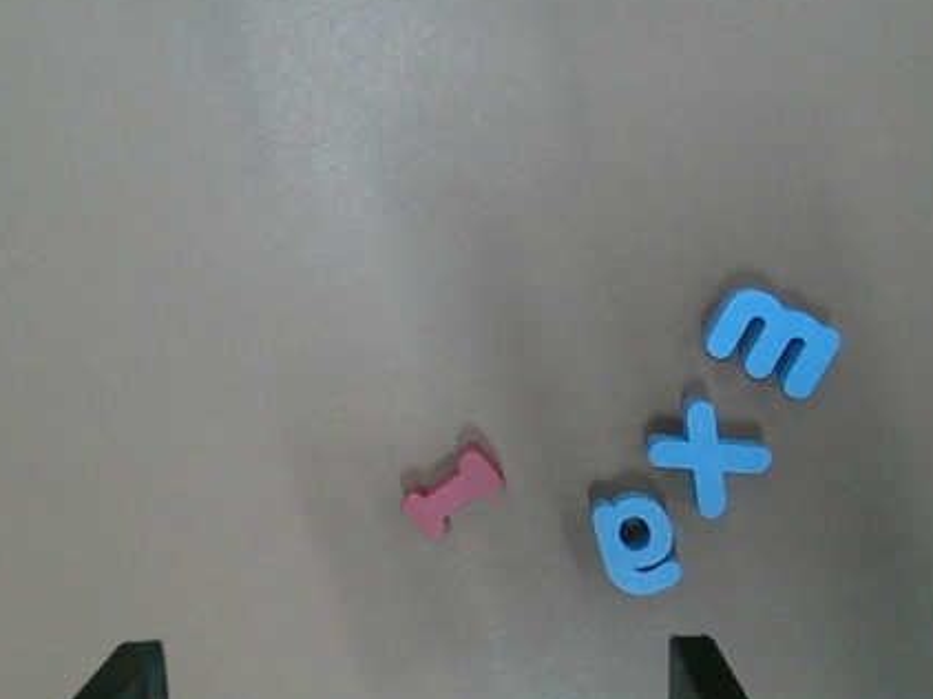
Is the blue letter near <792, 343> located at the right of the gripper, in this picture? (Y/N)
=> Y
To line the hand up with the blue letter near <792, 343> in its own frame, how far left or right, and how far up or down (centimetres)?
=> right by 11.1 centimetres and up by 4.7 centimetres
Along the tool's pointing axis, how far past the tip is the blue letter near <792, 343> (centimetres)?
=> roughly 10.8 centimetres
